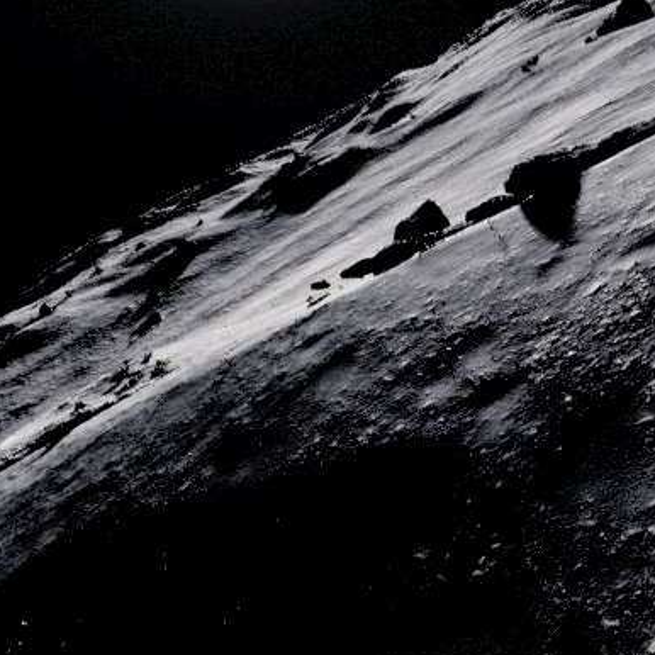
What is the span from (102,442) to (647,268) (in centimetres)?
1073

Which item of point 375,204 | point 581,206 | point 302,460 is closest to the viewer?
point 302,460

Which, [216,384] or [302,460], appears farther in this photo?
[216,384]

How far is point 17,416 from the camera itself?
84.1 metres

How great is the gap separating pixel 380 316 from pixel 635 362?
167 inches

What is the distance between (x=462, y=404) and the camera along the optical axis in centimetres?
518

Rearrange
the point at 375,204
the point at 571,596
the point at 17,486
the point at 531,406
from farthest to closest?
the point at 375,204
the point at 17,486
the point at 531,406
the point at 571,596

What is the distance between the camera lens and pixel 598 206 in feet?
21.4

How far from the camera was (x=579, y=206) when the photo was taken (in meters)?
6.84

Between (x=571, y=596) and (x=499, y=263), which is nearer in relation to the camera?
(x=571, y=596)

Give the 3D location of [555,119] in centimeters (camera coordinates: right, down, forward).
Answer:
(2596, -2370, 5737)

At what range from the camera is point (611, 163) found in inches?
285

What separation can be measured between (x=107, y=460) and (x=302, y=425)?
17.7 ft

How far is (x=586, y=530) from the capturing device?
11.3 ft

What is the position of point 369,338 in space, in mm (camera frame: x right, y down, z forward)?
(603, 135, 7554)

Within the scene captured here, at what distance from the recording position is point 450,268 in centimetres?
774

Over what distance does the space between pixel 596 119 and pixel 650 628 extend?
53.0 meters

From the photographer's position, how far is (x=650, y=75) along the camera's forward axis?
5003 centimetres

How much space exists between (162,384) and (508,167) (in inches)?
1712

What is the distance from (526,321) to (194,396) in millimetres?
6585

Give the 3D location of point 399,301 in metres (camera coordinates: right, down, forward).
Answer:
(1.08, -0.40, 7.92)

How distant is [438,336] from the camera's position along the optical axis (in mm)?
6441

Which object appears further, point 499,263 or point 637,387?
point 499,263
